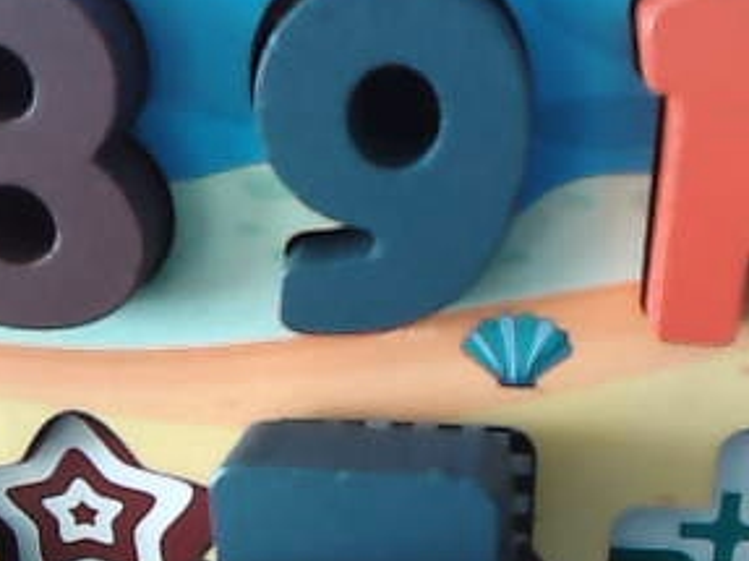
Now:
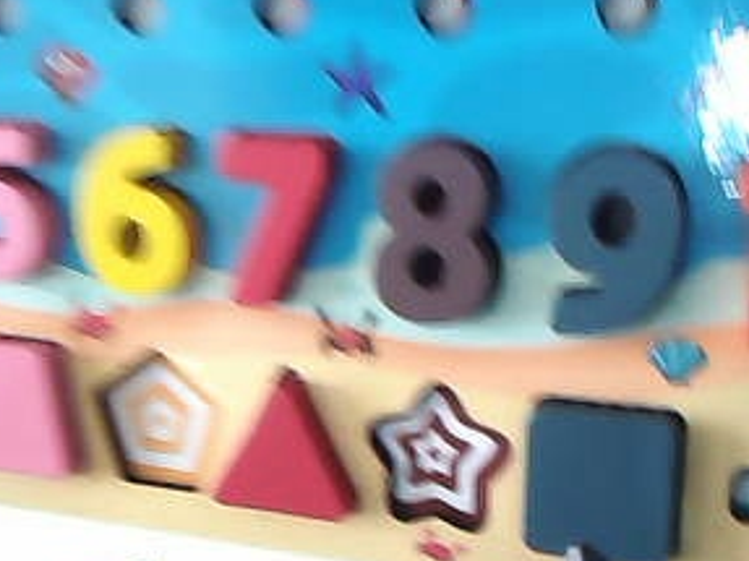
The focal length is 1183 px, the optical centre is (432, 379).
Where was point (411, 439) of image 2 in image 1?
[36, 494]
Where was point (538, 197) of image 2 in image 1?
[230, 66]
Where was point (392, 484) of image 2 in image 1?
out of view
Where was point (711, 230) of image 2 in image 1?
[576, 117]
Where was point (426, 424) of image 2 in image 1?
[61, 468]
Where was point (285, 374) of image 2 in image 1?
out of view
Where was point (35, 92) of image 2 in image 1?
out of view
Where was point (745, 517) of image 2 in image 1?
out of view
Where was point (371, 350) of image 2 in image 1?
out of view
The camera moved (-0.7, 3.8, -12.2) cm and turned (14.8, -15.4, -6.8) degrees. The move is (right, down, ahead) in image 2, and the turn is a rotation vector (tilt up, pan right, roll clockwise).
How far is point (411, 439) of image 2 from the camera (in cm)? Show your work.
In image 1: (36, 494)
Lens distortion: small
Without the rotation = (36, 494) rotated by (-14.8, 15.4, 6.8) degrees = (328, 773)
Shift in y = 773 - 439 = 334 px
Pixels from centre = 773 - 379 = 394 px
Depth = (focal length * move down - pixels from centre * move ahead) / shift = (1183 * 3.8 - 394 * (-12.2)) / 334 = (4495.4 - (-4806.8)) / 334 = 9302.2 / 334 = 27.9 cm
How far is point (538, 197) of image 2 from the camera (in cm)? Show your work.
In image 1: (230, 66)
Lens distortion: small
Without the rotation = (230, 66) rotated by (-14.8, 15.4, 6.8) degrees = (572, 379)
Shift in y = 379 - 197 = 182 px
Pixels from centre = 379 - 379 = 0 px
Depth = (focal length * move down - pixels from centre * move ahead) / shift = (1183 * 3.8 - 0 * (-12.2)) / 182 = (4495.4 - 0) / 182 = 4495.4 / 182 = 24.7 cm
